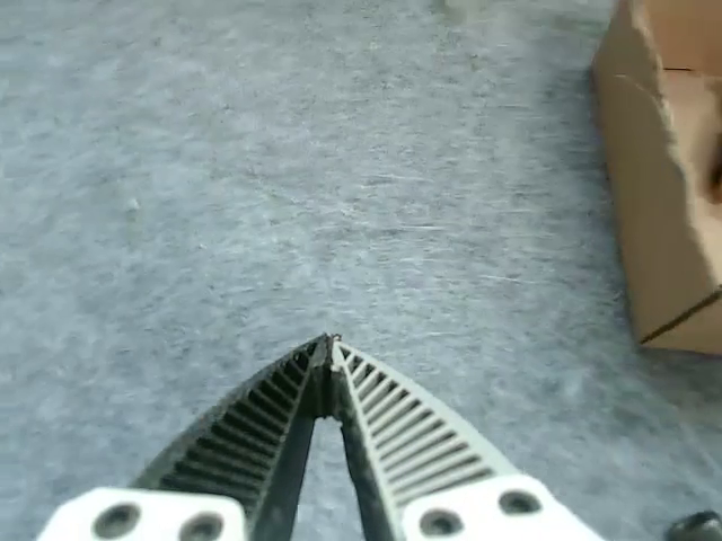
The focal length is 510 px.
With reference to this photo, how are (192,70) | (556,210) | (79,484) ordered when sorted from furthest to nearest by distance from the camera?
(192,70), (556,210), (79,484)

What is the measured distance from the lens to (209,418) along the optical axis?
0.097 meters

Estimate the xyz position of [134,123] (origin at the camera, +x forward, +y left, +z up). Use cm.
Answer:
(24.4, 10.8, 7.0)

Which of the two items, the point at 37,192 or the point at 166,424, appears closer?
the point at 166,424

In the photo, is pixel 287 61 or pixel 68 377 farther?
pixel 287 61

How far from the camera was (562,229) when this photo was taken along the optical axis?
0.214 metres

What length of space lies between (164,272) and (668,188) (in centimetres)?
18.9

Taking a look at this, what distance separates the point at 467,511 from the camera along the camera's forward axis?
7.3 cm

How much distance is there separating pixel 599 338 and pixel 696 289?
0.143ft

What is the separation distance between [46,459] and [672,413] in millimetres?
218

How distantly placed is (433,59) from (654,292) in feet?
0.511

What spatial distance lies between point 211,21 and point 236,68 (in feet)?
0.127

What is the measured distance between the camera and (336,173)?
22.9 centimetres

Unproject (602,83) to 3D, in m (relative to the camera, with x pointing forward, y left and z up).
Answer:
(0.237, -0.112, 0.086)

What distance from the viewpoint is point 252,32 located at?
0.271m

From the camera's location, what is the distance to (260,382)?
0.360 ft

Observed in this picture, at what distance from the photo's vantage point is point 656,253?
0.590 ft

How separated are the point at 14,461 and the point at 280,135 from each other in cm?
16.6

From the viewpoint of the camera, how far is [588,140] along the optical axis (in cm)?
23.6

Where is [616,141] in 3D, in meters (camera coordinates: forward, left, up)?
(0.217, -0.108, 0.055)

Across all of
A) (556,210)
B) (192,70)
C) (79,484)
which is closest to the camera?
(79,484)

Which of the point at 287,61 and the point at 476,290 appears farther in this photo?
the point at 287,61

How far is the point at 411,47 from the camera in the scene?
0.264m
